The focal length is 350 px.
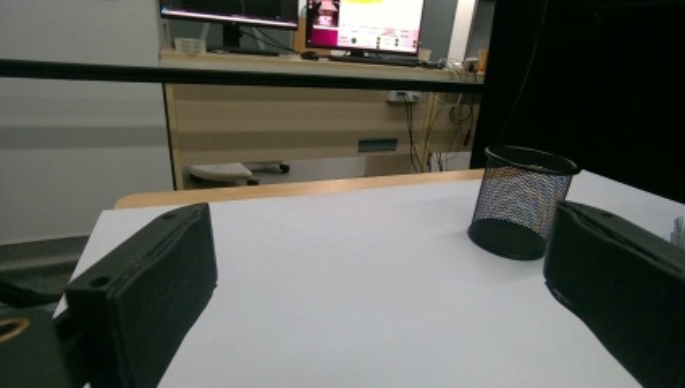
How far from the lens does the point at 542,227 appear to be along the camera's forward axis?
0.34 meters

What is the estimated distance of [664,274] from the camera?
60 millimetres

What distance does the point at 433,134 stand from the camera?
1.76m

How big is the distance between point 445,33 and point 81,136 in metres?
3.32

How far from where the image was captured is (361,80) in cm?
120.2

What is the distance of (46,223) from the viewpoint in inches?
47.75

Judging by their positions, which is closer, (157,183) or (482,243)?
(482,243)

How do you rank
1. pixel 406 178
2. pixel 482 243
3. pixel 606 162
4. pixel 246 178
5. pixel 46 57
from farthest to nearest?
pixel 246 178, pixel 606 162, pixel 46 57, pixel 406 178, pixel 482 243

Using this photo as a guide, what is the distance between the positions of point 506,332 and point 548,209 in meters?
0.14

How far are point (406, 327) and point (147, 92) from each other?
1.27 meters

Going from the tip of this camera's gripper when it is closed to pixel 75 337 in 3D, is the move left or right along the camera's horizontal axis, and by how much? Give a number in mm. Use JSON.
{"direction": "left", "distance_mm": 51}

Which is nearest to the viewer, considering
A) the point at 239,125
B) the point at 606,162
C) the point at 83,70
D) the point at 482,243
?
the point at 482,243

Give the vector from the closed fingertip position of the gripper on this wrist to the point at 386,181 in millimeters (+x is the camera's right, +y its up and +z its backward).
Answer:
(64, 28, -475)

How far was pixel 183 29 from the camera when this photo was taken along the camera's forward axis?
1859 millimetres

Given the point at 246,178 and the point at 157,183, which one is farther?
the point at 246,178

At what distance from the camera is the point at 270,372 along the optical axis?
21.1 cm

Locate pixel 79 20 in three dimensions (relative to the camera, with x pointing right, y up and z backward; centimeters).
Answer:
(-78.8, 52.0, -104.1)

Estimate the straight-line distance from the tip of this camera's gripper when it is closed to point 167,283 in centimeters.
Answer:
6.4

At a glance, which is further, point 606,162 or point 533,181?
point 606,162

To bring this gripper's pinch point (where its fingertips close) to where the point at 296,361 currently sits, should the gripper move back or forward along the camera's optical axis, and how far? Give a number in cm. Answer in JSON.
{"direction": "forward", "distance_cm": 10.7}

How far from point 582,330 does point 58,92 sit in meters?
1.43

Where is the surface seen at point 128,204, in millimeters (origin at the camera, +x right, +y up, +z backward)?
(-273, -13, -443)

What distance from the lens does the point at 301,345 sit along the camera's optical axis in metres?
0.23

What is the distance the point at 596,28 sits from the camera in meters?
1.19

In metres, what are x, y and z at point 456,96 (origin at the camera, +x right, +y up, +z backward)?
(0.555, 0.480, -1.716)

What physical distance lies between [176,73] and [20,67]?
0.34 m

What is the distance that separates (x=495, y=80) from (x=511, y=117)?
0.18 metres
